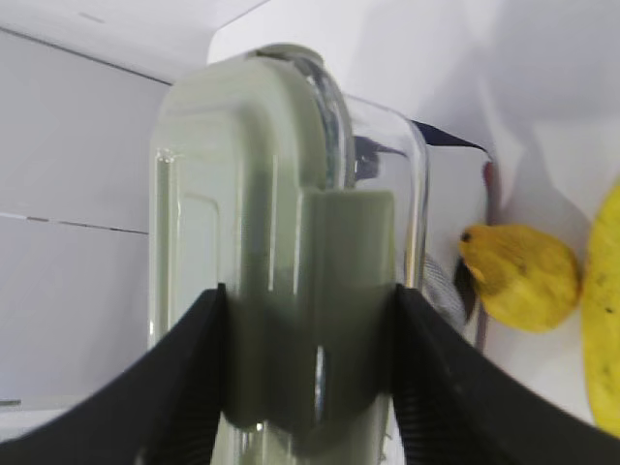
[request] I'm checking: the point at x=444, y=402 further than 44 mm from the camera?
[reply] Yes.
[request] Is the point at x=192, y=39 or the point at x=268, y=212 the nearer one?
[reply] point at x=268, y=212
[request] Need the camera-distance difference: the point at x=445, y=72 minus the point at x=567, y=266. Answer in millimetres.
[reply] 166
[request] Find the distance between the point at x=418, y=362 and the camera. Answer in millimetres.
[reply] 88
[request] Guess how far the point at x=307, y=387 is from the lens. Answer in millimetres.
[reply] 94
